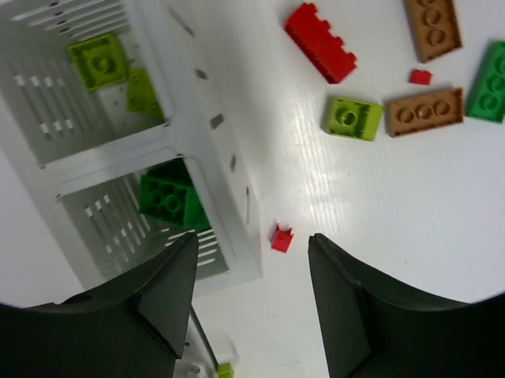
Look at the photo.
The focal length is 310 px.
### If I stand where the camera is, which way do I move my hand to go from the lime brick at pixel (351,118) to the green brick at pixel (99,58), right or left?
left

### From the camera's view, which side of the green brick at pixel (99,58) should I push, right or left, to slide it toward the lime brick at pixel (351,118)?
left

